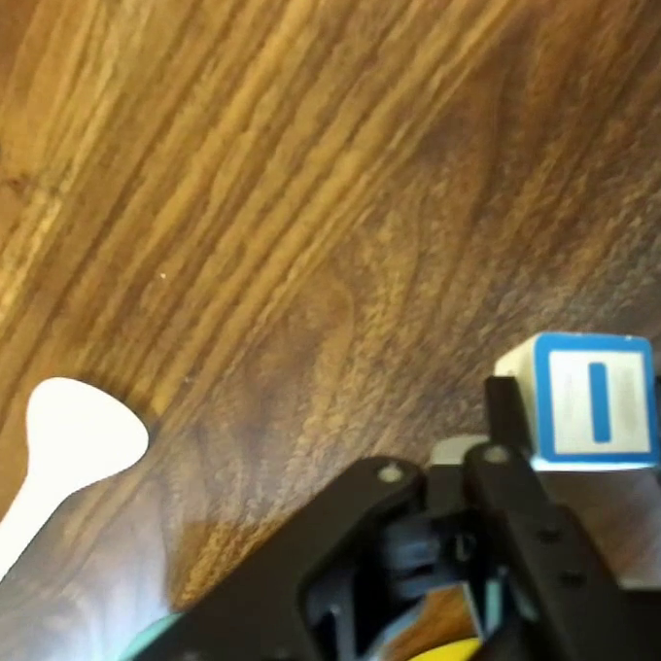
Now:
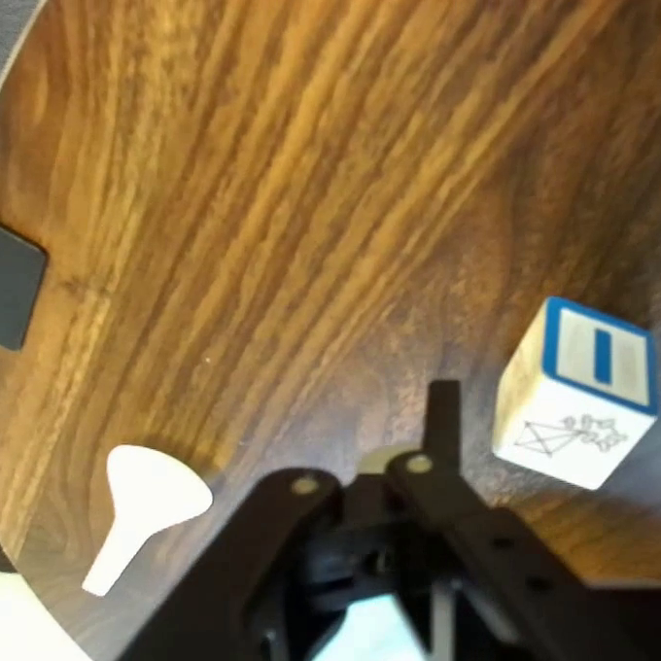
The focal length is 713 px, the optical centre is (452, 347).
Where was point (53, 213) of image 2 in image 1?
[13, 95]
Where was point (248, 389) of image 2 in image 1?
[203, 311]
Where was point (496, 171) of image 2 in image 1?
[488, 60]
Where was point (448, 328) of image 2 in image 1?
[424, 234]
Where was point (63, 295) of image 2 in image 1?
[7, 197]
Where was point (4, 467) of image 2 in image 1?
out of view
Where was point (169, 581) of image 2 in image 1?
[74, 567]
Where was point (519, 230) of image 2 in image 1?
[504, 125]
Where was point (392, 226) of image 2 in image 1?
[380, 117]
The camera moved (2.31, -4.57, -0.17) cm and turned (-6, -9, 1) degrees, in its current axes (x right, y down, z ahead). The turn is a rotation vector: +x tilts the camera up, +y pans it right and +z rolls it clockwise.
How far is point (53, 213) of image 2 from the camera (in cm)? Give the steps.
In image 1: (13, 95)
Lens distortion: small
With the camera's turn undone = (13, 95) rotated by (6, 9, -1) degrees = (136, 38)
Parallax in y = 38 - 213 = -175 px
Pixels from centre = 38 - 347 = -309 px
Depth = (focal length × move down - pixels from centre × move ahead) / parallax = (713 × (-4.57) - (-309) × (-0.17)) / (-175) = (-3258.41 - 52.53) / (-175) = -3310.94 / (-175) = 18.9 cm
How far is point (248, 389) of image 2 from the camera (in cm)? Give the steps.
In image 1: (203, 311)
Lens distortion: small
With the camera's turn undone = (203, 311) rotated by (6, 9, -1) degrees = (320, 242)
Parallax in y = 242 - 389 = -147 px
Pixels from centre = 242 - 347 = -105 px
Depth = (focal length × move down - pixels from centre × move ahead) / parallax = (713 × (-4.57) - (-105) × (-0.17)) / (-147) = (-3258.41 - 17.85) / (-147) = -3276.26 / (-147) = 22.3 cm
